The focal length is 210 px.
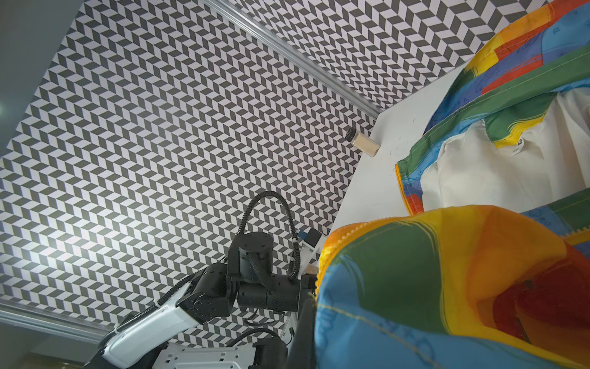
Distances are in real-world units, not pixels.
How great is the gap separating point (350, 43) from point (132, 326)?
2.675 ft

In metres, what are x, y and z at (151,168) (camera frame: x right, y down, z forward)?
(-0.542, -0.078, 0.690)

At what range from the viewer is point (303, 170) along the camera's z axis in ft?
2.710

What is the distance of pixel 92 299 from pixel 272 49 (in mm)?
1002

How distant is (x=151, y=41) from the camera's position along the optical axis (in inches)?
26.16

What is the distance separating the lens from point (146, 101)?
2.207 ft

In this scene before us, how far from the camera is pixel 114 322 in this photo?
0.692m

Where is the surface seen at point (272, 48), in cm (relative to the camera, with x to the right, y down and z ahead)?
(-14.4, -49.5, 74.6)

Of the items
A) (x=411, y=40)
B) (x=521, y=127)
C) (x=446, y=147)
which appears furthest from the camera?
(x=411, y=40)

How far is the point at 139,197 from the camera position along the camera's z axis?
685 mm

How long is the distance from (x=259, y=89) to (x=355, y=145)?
1.337 feet

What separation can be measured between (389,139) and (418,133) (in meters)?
0.146

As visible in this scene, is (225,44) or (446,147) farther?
(225,44)

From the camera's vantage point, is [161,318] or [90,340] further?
[90,340]

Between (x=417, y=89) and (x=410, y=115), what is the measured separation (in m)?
0.104

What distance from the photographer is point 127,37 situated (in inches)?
25.51

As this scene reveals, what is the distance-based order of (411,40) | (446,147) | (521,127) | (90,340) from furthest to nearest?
(90,340), (411,40), (446,147), (521,127)

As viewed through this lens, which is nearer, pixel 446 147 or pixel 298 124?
pixel 446 147

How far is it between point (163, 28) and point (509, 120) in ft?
3.079

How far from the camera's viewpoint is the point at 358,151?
87.2cm

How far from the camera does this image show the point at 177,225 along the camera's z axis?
72.4 centimetres

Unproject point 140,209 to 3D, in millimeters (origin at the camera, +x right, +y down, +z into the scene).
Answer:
(-580, 54, 689)

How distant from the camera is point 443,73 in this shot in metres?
0.561
